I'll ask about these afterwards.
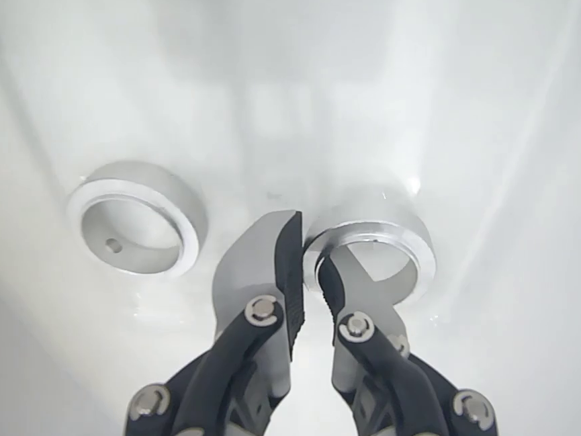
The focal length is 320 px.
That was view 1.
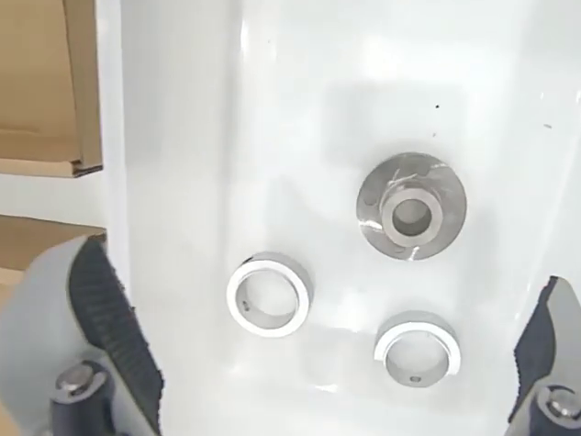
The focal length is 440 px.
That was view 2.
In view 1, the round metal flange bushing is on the left.
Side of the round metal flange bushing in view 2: right.
